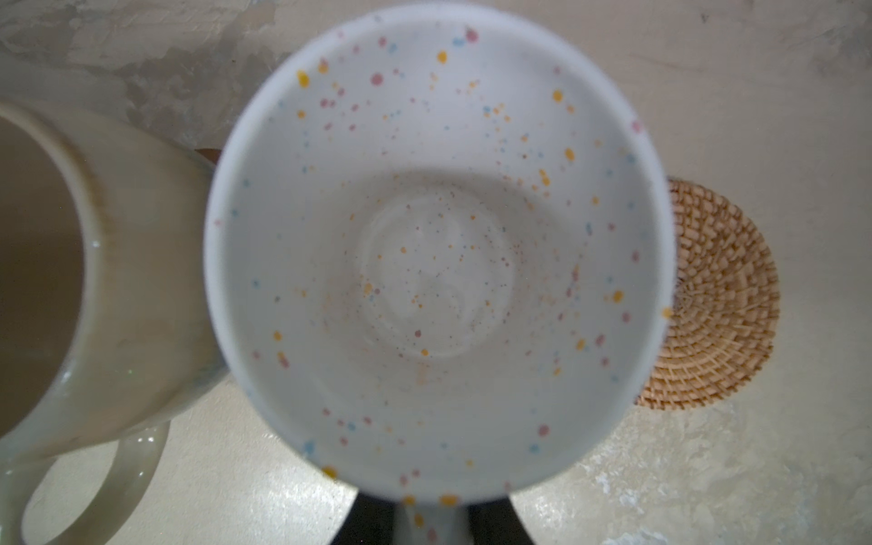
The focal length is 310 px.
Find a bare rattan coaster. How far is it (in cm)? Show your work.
Position in the image: (715, 349)
Edge pixels: (700, 405), (731, 204)
Size in the image = sqrt((731 - 700)**2 + (405 - 204)**2) = 203 px
True size ~ 9.5 cm
Distance from the camera = focal length * true size / size in the image = 310 * 9.5 / 203 = 14.5 cm
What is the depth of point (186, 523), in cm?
16.3
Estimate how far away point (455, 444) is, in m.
0.067
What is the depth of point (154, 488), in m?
0.165
